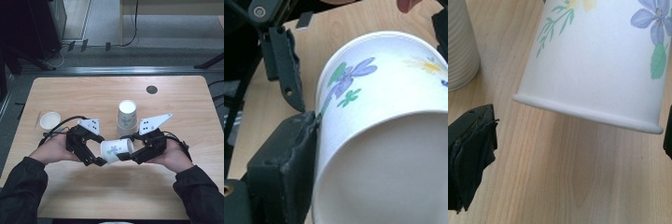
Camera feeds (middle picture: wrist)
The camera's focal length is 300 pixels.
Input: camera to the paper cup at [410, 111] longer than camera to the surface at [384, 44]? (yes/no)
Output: no
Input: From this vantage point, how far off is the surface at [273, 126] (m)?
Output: 0.331 m
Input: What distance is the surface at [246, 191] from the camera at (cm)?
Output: 6.9 cm
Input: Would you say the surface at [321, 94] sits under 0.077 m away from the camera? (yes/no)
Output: no
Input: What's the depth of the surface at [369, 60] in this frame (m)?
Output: 0.096 m
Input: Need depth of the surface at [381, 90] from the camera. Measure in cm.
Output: 7.6 cm
